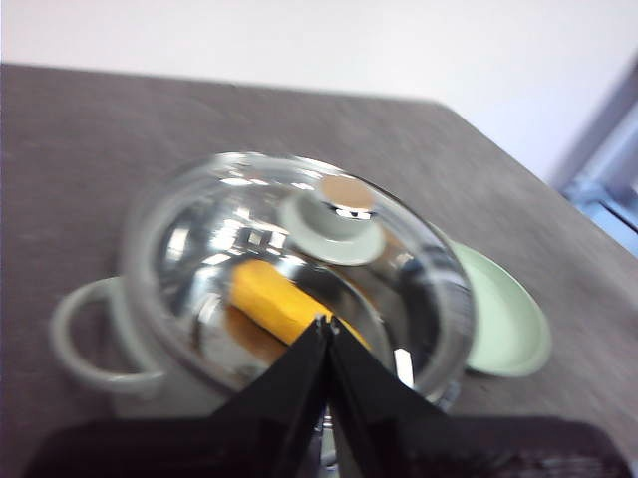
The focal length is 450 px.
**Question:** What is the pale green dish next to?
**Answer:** The pot with the lid

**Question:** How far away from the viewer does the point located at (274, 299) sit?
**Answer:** 357mm

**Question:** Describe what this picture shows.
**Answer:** A dark gripper is in front of a pot with a clear, metal-rimmed lid and a yellow-orange object, with a pale green dish nearby on a dark surface.

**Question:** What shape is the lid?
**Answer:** The lid is round.

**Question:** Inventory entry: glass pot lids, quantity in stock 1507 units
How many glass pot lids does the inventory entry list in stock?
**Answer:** 1507 units

